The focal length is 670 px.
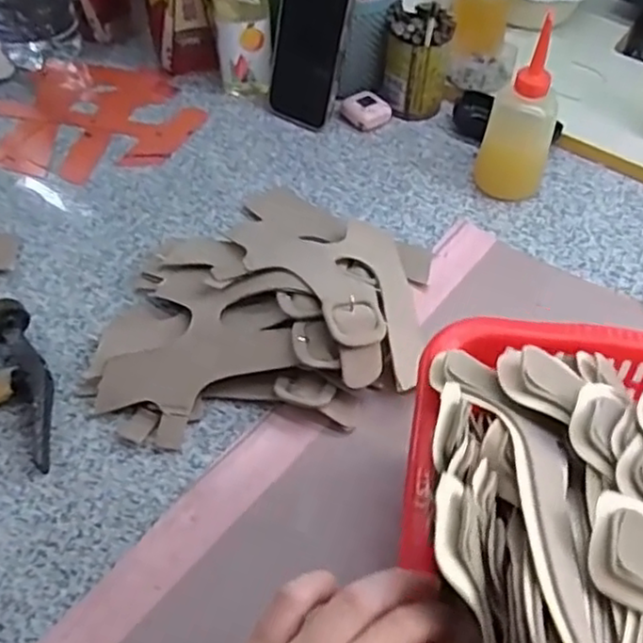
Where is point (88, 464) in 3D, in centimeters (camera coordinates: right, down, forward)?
(-15.8, 9.8, 46.7)

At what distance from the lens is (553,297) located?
22.35 inches

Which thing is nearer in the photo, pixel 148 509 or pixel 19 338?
pixel 148 509

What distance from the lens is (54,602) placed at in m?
0.41

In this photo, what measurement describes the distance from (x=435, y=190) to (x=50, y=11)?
0.46m

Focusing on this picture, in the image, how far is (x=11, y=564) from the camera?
42.3 cm

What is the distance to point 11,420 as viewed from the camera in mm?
486

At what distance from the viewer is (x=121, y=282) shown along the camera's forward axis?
0.57m

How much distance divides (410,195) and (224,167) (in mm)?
182

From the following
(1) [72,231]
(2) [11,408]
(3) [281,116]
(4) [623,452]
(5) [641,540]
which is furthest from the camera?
(3) [281,116]

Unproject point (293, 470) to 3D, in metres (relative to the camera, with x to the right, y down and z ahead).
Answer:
(-0.019, 0.103, 0.461)

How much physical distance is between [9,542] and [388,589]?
0.28 m

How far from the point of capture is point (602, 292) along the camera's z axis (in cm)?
57.1

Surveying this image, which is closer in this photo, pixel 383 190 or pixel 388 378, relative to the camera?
pixel 388 378

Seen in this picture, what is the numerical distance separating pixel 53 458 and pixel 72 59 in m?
0.51

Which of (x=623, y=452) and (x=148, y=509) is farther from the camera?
(x=148, y=509)

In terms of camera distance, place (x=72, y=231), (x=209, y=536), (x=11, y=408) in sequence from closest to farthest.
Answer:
(x=209, y=536) → (x=11, y=408) → (x=72, y=231)

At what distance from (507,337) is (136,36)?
2.082 feet

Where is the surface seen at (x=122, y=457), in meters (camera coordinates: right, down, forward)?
(-0.136, 0.094, 0.470)

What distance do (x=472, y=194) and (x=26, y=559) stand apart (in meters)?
0.48

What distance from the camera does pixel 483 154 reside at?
2.082ft

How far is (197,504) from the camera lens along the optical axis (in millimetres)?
447

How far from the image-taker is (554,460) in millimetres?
328
